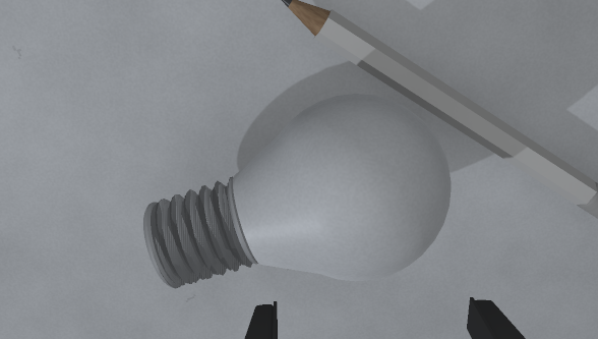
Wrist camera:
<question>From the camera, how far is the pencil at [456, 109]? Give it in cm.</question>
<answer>16.3 centimetres</answer>
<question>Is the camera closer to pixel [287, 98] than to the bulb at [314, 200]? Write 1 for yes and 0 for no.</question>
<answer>0</answer>
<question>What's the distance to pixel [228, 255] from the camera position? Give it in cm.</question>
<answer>14.9 centimetres</answer>
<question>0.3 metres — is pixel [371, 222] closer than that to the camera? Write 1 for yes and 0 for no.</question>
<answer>1</answer>
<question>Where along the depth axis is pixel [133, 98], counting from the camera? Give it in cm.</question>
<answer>16.8 centimetres</answer>
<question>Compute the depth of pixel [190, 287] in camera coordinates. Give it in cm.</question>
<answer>19.1 centimetres</answer>
